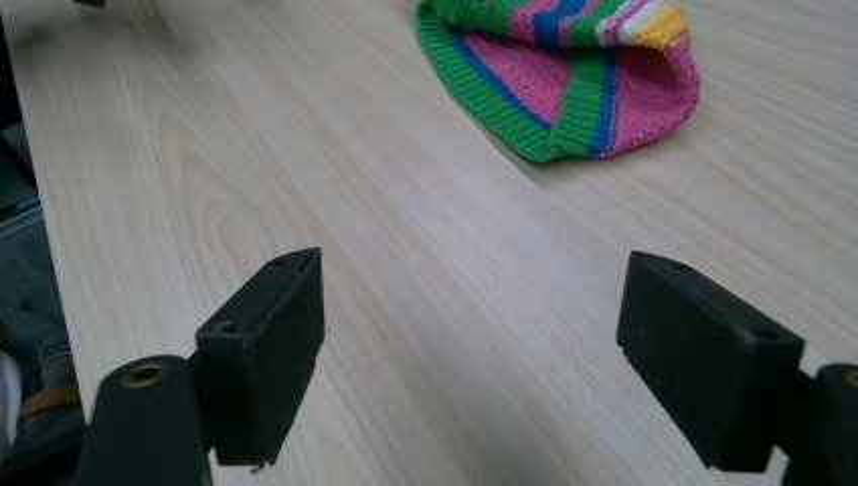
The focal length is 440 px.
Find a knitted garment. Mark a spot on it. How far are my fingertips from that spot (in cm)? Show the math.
Where the fingertips would meet: at (463, 268), depth ≈ 11.2 cm
Knitted garment: at (569, 71), depth ≈ 21.5 cm
Forward = object depth − fingertip depth = 21.5 − 11.2 = 10.3 cm
Right of the fingertips ≈ 6.0 cm
Down from the fingertips ≈ -9.0 cm
Straight-line distance = √(forward² + right² + down²) = √(10.3² + 6.0² + (-9.0)²) = 14.9 cm
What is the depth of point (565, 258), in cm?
16.5
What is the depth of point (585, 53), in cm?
21.5
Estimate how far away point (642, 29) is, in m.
0.183
